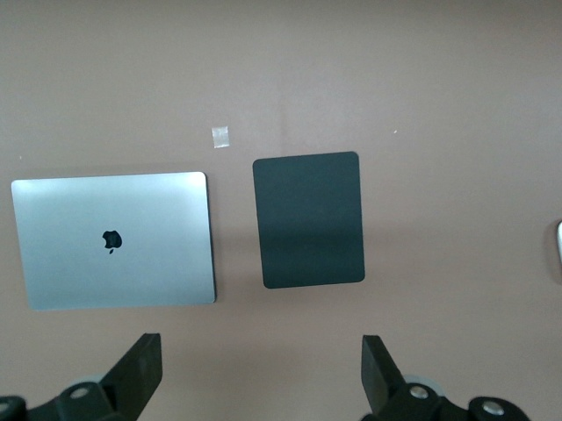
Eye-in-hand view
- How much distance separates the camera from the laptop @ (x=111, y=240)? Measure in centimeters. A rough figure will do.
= 53
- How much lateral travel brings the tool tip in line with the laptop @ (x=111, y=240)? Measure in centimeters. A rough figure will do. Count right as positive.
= -26
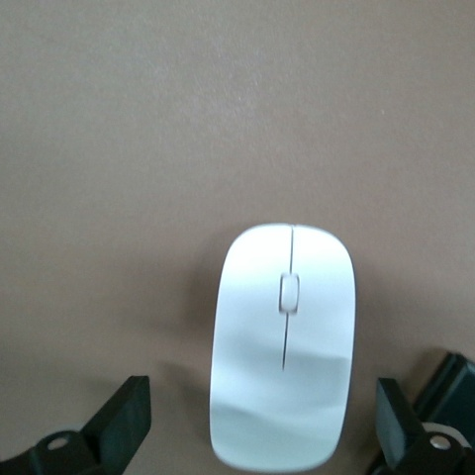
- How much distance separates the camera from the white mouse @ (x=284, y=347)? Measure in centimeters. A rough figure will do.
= 15
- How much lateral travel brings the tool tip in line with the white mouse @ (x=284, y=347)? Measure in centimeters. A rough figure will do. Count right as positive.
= 1
